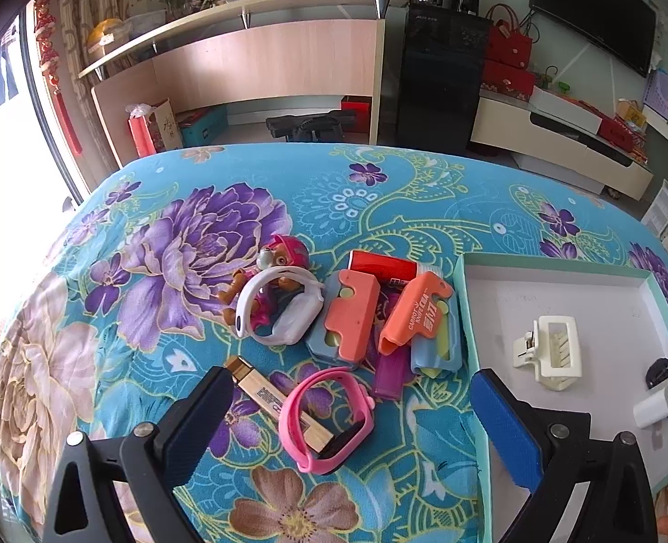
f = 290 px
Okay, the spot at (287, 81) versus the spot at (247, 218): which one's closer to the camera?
the spot at (247, 218)
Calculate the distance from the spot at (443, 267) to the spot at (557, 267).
approx. 11.5 cm
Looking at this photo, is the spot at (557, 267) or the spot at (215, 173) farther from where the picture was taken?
the spot at (215, 173)
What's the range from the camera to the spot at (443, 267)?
approx. 23.5 cm
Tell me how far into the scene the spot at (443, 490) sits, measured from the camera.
approx. 12.3 cm
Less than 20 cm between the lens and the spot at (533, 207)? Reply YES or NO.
NO
